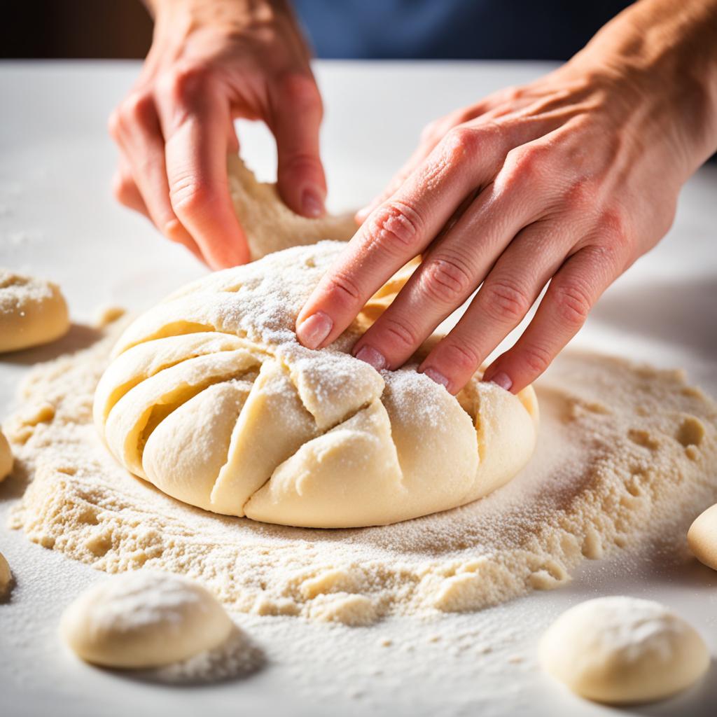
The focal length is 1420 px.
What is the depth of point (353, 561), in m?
0.45
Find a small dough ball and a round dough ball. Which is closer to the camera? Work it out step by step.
Small dough ball: pixel (143, 620), depth ≈ 40.1 cm
Round dough ball: pixel (298, 410), depth ≈ 46.5 cm
Comparison: 40.1 < 46.5
Answer: small dough ball
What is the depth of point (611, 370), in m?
0.59
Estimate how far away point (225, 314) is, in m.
0.49
